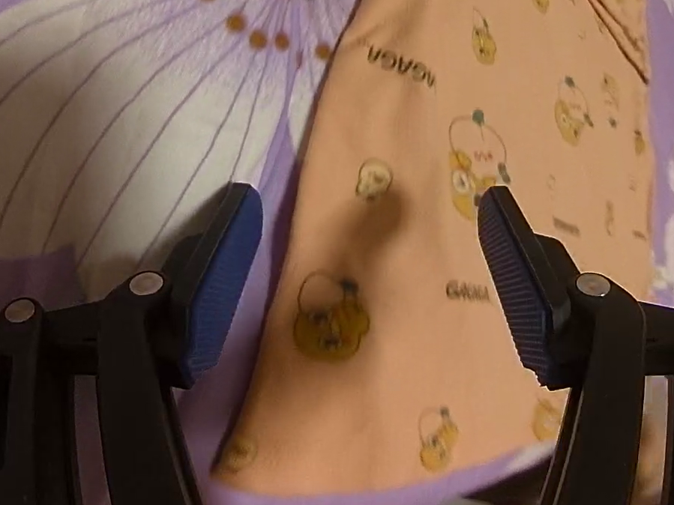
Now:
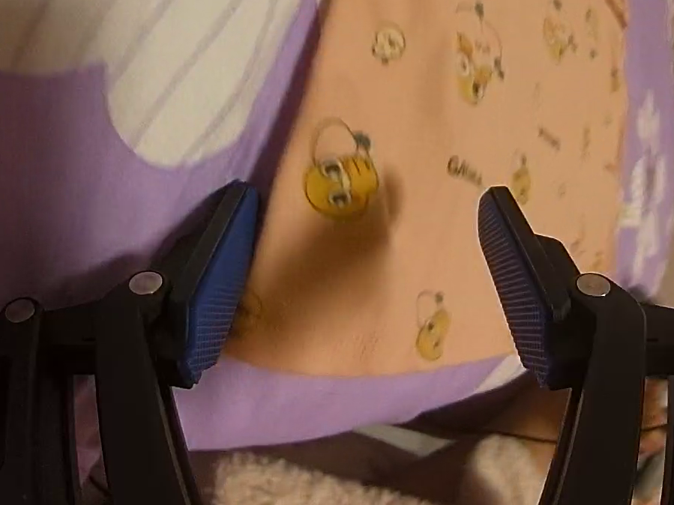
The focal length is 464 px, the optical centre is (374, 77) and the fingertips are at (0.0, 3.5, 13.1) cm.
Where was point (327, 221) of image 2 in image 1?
[318, 363]
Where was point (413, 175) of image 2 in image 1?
[408, 305]
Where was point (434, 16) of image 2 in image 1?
[424, 140]
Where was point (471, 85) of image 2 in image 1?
[471, 199]
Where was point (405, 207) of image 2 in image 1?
[401, 335]
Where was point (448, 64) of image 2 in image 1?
[443, 186]
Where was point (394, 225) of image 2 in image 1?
[392, 354]
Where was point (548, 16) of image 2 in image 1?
[560, 98]
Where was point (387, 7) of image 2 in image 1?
[369, 144]
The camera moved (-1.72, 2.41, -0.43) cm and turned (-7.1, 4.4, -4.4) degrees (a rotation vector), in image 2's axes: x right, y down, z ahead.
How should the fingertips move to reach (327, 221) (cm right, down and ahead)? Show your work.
Match in image 1: (318, 363)
Lens distortion: too large to triangulate
Estimated depth ≈ 11.5 cm
Right of the camera = (x - centre x) * depth / focal length = (327 - 374) * 11.5 / 464 = -1.2 cm
Down from the camera = (y - centre y) * depth / focal length = (221 - 77) * 11.5 / 464 = 3.6 cm
From the fingertips = (right, down, depth) - fingertips = (-1.2, 3.6, 11.5) - (0.0, 3.5, 13.1) = (-1.2, 0.1, -1.6) cm
Would the fingertips close on that exact spot? yes
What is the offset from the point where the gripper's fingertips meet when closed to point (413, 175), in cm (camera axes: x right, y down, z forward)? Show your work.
Match in image 1: (408, 305)
Lens distortion: too large to triangulate
Estimated depth ≈ 14.0 cm
Right of the camera = (x - centre x) * depth / focal length = (413 - 374) * 14.0 / 464 = 1.2 cm
Down from the camera = (y - centre y) * depth / focal length = (175 - 77) * 14.0 / 464 = 3.0 cm
From the fingertips = (right, down, depth) - fingertips = (1.2, 3.0, 14.0) - (0.0, 3.5, 13.1) = (1.2, -0.5, 0.9) cm
Would the fingertips close on that exact spot? maybe
